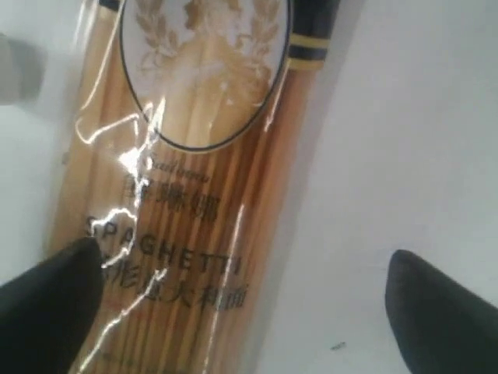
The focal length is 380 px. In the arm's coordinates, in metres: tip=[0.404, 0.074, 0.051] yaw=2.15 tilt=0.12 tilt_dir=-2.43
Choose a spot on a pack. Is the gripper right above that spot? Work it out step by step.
Pack: at (178, 195)
Going straight down, the gripper lands at: (246, 247)
Gap right in the image ≈ -0.024 m
Gap up in the image ≈ 0.019 m
Image right, in the arm's axes = (cos(yaw), sin(yaw)) = (cos(2.15), sin(2.15)) = (-0.547, 0.837)
Image up, in the arm's axes = (-sin(yaw), cos(yaw)) = (-0.837, -0.547)
Move = gap right * image right + gap up * image up = -0.024 * (-0.547, 0.837) + 0.019 * (-0.837, -0.547) = (-0.003, -0.030) m
Goal = tip + move = (0.404, 0.074) + (-0.003, -0.030) = (0.401, 0.044) m
Length of the move = sqrt((-0.003)^2 + (-0.030)^2) = 0.030 m
Lined up (within 0.02 m)? 0.030 >= 0.02, so no
